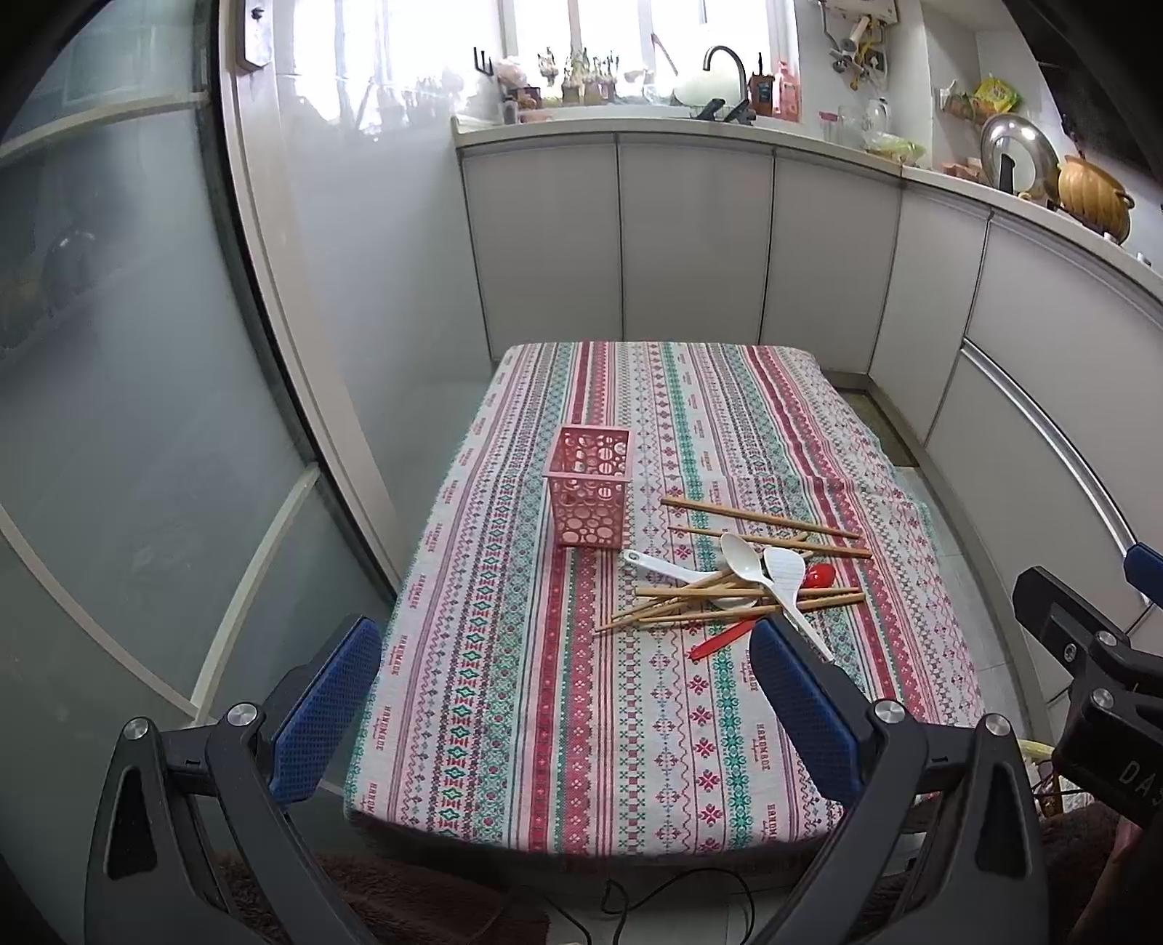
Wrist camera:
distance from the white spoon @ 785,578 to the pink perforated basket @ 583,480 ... 0.218 m.
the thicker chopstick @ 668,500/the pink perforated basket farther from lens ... The thicker chopstick.
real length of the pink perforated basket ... 0.121 m.
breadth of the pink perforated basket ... 0.071 m.
